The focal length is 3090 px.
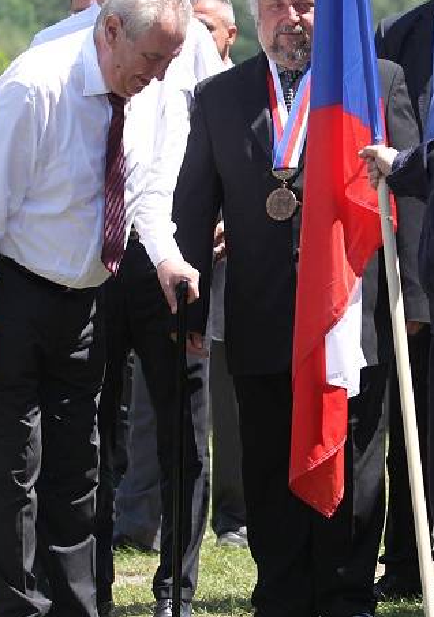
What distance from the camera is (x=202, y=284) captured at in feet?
36.8

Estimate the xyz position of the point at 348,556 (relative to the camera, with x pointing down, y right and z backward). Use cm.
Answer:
(90, 48, -1129)

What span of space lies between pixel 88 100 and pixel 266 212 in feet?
3.39

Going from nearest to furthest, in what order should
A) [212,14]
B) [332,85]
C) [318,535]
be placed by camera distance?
[332,85], [318,535], [212,14]

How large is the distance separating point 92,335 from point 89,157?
2.54 feet

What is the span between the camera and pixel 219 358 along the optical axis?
612 inches

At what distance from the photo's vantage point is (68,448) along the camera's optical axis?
1090cm

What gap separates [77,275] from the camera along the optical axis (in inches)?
408

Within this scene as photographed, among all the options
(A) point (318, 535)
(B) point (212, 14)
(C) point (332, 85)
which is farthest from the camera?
(B) point (212, 14)

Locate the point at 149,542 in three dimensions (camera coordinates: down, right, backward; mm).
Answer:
(1098, -317, -14517)

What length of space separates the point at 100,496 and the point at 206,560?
2424 mm

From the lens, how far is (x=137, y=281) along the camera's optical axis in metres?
11.4

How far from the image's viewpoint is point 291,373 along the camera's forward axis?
11102 mm

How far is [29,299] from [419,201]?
1830 millimetres

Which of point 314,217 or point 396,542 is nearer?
point 314,217

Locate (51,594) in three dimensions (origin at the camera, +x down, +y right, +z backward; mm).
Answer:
(1014, -588, -10992)

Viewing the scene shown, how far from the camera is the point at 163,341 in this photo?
11.4 meters

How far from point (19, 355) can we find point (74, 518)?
0.80m

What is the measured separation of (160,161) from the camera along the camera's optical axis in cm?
1153

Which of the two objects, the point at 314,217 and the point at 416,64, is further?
the point at 416,64

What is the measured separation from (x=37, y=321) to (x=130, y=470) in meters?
4.34

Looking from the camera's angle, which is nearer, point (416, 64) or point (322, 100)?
point (322, 100)

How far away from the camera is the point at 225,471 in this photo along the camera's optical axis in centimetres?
1529
